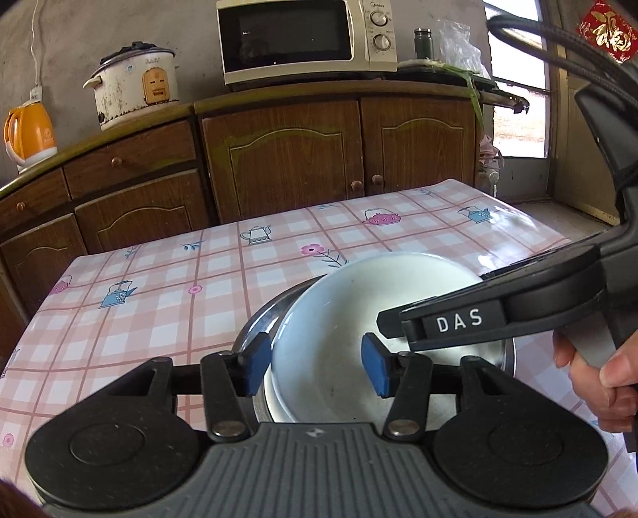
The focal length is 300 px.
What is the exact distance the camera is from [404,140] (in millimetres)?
699

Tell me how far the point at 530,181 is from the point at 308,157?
1.88 metres

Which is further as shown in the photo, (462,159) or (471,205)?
(462,159)

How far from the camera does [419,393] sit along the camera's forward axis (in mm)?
76

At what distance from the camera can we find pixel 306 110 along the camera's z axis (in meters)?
0.61

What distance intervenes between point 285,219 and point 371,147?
0.34m

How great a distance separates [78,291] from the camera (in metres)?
0.38

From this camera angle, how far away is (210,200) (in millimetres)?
691

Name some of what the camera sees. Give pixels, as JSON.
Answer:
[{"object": "white bowl", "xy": [359, 310]}]

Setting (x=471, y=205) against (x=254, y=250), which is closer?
(x=254, y=250)

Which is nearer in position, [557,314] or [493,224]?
[557,314]

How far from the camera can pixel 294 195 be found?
70.8 cm

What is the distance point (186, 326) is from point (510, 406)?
31.4cm

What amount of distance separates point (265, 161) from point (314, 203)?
0.530 feet

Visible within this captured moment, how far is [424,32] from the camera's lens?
73.5cm

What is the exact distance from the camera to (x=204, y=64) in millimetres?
853

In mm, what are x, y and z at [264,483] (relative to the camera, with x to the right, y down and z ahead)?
(-10, 41, 46)

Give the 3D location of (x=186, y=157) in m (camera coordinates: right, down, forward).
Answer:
(-0.303, -0.263, 0.606)
